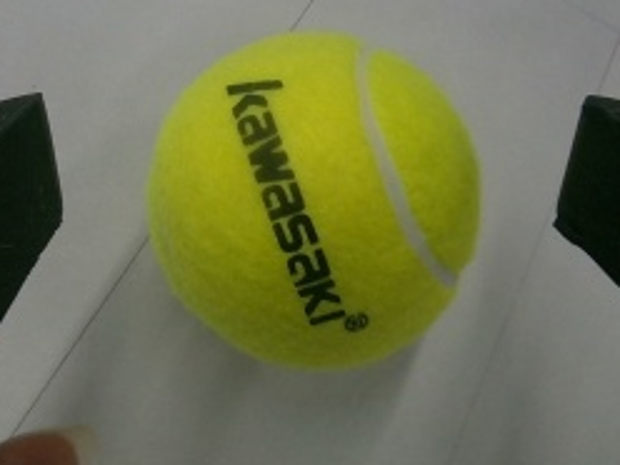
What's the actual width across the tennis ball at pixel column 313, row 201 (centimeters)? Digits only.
6
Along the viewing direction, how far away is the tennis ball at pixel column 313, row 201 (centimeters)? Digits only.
8
